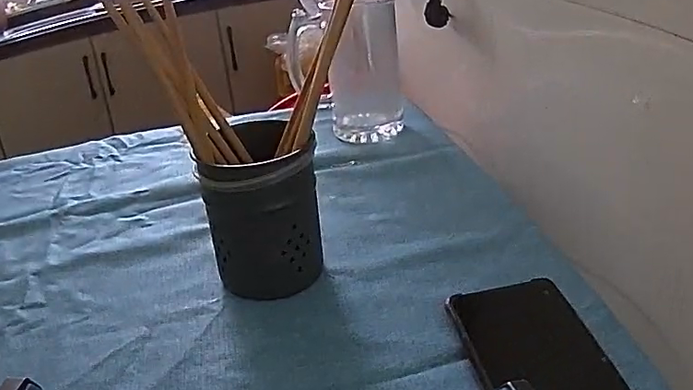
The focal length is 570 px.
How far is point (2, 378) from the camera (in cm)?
33.1
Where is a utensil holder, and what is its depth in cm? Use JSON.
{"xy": [264, 207], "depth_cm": 34.3}
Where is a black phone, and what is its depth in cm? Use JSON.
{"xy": [519, 333], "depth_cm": 29.6}
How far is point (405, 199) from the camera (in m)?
0.47
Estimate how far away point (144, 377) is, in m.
0.32
